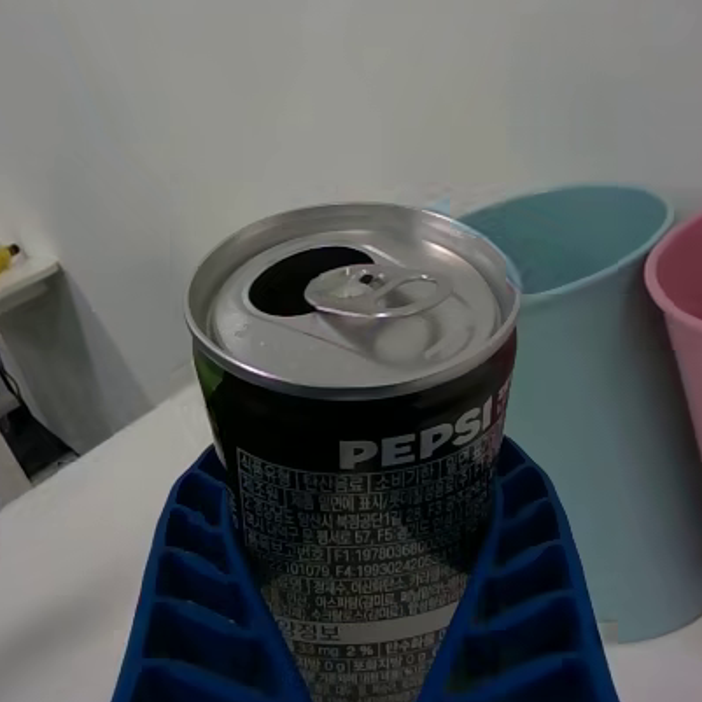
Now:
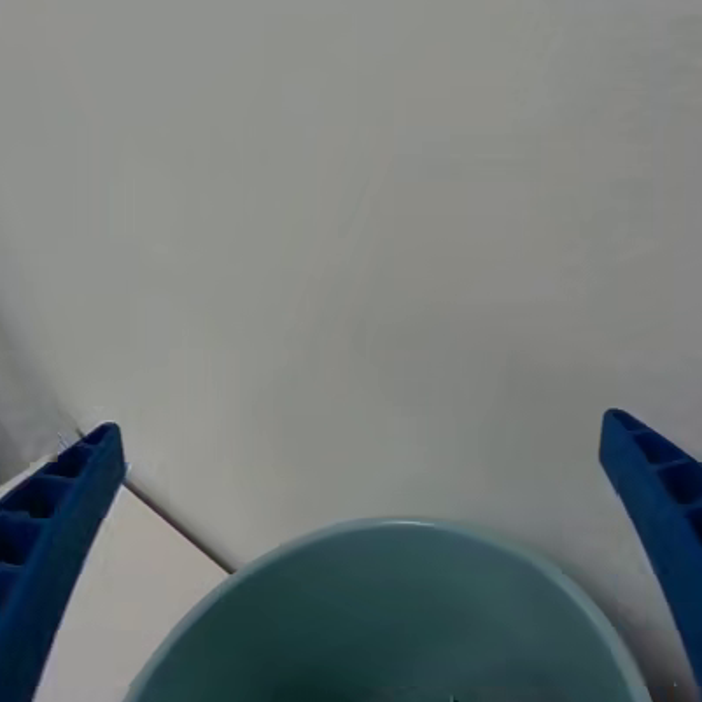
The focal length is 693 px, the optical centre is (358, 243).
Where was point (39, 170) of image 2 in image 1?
[238, 89]
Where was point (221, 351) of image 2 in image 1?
[384, 164]
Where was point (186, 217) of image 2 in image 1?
[362, 67]
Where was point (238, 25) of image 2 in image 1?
out of view
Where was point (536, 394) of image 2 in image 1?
[587, 72]
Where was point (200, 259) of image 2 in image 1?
[371, 95]
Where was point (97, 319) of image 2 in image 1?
[275, 202]
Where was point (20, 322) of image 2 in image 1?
[192, 255]
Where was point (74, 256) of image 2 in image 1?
[260, 151]
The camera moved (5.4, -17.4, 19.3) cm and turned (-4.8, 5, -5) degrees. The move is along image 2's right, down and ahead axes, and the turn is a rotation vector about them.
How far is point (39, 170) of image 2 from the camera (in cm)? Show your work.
Match in image 1: (238, 89)
Lens distortion: small
With the camera's turn undone = (238, 89) rotated by (4.8, -5, 5) degrees = (188, 10)
Disparity in y = 10 - 170 = -160 px
Pixels from centre = 10 - 243 = -233 px
Depth = (focal length · move down - pixels from centre · move ahead) / disparity = (693 · (-17.4) - (-233) · 19.3) / (-160) = (-12058.2 - (-4496.9)) / (-160) = -7561.3 / (-160) = 47.3 cm
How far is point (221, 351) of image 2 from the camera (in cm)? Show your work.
Match in image 1: (384, 164)
Lens distortion: small
With the camera's turn undone = (384, 164) rotated by (4.8, -5, 5) degrees = (333, 104)
Disparity in y = 104 - 351 = -247 px
Pixels from centre = 104 - 243 = -139 px
Depth = (focal length · move down - pixels from centre · move ahead) / disparity = (693 · (-17.4) - (-139) · 19.3) / (-247) = (-12058.2 - (-2682.7)) / (-247) = -9375.5 / (-247) = 38.0 cm
